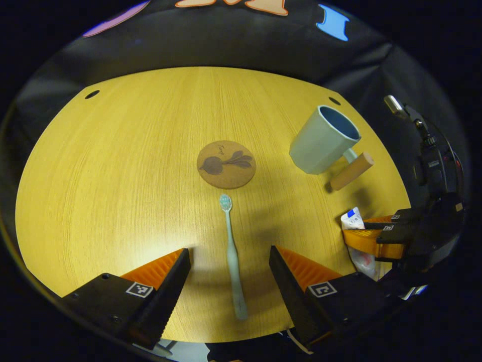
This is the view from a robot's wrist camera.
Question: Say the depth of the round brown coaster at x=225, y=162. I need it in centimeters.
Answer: 22 centimeters

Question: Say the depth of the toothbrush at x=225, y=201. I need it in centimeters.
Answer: 19 centimeters

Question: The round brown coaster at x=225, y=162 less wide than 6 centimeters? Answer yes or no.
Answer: no

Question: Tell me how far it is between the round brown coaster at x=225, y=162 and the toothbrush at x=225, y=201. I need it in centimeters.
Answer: 6 centimeters

